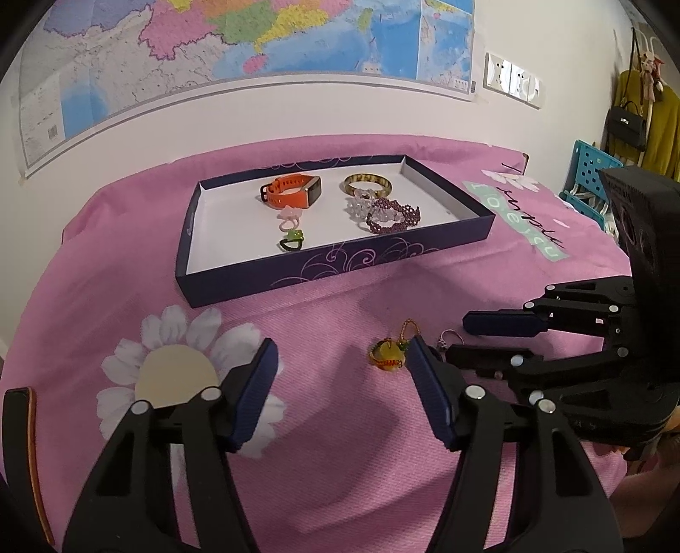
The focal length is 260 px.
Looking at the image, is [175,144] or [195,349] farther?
[175,144]

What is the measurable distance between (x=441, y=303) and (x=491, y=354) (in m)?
0.069

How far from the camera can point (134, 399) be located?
113mm

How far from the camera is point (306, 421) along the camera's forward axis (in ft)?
0.401

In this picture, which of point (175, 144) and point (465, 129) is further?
point (465, 129)

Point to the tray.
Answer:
(340, 264)

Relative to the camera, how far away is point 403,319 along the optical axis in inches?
6.97

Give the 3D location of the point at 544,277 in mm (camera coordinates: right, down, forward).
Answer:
(214, 3, 215)

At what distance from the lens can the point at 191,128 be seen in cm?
30.9

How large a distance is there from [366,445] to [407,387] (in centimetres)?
4.3

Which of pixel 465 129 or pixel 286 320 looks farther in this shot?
pixel 465 129

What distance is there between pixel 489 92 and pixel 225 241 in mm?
601

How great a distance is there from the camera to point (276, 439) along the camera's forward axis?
11.3 cm

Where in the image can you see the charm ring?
(386, 355)

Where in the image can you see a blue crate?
[591,170]

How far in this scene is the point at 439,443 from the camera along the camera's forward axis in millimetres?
113

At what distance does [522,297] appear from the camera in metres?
0.194

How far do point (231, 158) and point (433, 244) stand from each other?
31.8 centimetres

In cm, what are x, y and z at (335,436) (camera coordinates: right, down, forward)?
(-0.3, 8.4, 11.7)

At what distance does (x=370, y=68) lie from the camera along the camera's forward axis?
332mm
